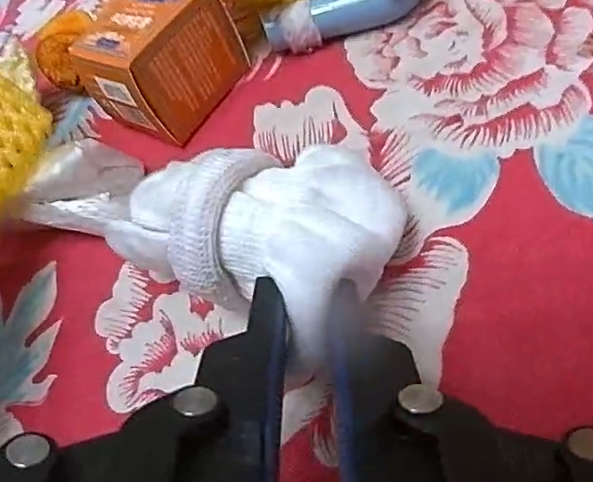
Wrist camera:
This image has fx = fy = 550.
range to the point at (37, 215) (cm)	19
d(the point at (322, 12), the point at (37, 215)) (cm)	14
distance camera to the point at (114, 404) (cm)	16
distance between the point at (33, 290) and the point at (440, 210) (cm)	16
the point at (322, 12) camera range (cm)	20
depth at the point at (33, 290) (cm)	20
